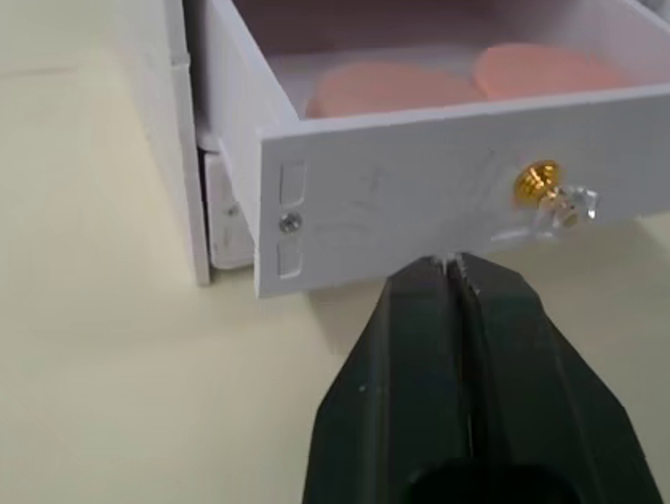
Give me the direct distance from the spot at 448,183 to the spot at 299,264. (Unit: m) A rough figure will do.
0.04 metres
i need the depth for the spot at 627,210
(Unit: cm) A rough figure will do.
18 centimetres
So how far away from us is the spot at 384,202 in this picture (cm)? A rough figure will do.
14 centimetres
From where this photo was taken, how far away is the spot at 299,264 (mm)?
146 millimetres
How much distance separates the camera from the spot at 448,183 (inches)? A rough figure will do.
6 inches
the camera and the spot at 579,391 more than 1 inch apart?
yes
